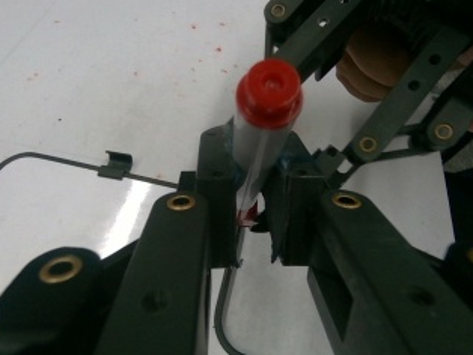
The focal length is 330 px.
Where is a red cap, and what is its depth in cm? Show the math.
Location: (270, 91)
Edge pixels: (269, 59), (269, 128)
Span in pixels = 128 - 59 = 69 px
Physical span ~ 1.4 cm
Distance = focal length * physical span / span in pixels = 330 * 1.4 / 69 = 6.7 cm
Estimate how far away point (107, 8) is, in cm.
30.9
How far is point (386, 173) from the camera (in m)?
0.21
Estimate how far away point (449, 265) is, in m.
0.06
